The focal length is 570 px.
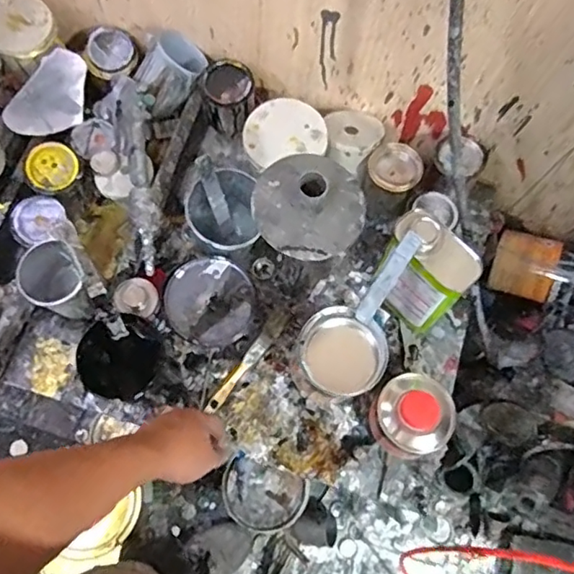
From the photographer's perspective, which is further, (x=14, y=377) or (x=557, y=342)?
(x=557, y=342)

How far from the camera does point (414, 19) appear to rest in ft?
2.20

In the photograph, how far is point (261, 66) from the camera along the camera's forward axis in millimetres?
821

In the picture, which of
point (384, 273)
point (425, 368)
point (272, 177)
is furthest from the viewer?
point (425, 368)

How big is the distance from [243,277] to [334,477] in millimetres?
299

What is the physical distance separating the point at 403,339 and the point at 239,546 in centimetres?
65.7

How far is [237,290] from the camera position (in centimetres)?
74.8

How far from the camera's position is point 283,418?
2.633ft

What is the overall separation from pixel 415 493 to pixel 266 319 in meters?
0.32

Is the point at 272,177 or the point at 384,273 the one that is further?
the point at 384,273

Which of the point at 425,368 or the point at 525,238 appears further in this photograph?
the point at 525,238

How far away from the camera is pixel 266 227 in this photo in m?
0.56

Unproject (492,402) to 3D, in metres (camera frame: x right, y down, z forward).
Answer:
(0.367, 0.206, 1.023)

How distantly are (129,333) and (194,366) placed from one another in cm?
14.2

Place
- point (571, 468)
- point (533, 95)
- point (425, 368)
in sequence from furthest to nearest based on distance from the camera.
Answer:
point (571, 468) → point (425, 368) → point (533, 95)

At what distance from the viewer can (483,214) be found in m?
0.91

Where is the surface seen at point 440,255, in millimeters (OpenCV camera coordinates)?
(186, -38, 695)

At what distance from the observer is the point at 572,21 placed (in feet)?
2.02

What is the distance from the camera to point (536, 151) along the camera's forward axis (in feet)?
2.68

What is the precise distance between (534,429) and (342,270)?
0.47 metres

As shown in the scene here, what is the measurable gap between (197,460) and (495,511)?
0.93m

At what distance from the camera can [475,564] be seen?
4.193ft

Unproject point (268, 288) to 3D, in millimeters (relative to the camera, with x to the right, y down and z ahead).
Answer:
(-27, 3, 845)
